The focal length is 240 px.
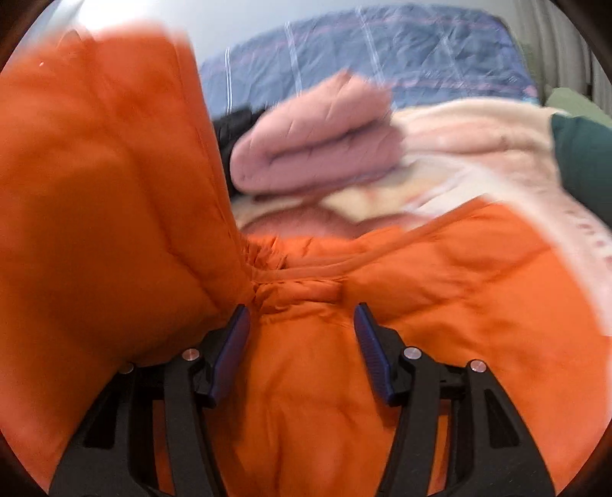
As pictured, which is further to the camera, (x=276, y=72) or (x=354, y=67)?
(x=276, y=72)

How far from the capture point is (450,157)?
1.034 feet

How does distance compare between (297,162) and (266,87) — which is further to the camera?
(266,87)

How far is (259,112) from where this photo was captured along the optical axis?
345 mm

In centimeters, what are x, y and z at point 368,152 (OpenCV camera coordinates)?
(7.4, -9.9, 23.1)

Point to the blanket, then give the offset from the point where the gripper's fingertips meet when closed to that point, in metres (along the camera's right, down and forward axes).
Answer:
(478,126), offset (0.364, -0.277, 0.195)

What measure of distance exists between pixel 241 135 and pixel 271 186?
0.310 feet

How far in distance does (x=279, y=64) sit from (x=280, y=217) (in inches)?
33.89

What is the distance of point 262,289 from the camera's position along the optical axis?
13.1cm

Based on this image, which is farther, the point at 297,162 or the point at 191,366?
the point at 297,162

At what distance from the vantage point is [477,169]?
0.24m

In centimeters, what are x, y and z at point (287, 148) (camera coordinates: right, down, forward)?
(-1.5, -10.6, 24.4)

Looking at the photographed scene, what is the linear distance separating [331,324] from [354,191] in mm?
165

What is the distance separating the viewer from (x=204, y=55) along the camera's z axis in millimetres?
826

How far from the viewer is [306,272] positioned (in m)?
0.14

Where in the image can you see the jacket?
[440, 298]

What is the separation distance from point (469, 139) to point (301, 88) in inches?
26.18

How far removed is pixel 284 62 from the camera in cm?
73.4

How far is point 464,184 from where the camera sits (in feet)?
0.68
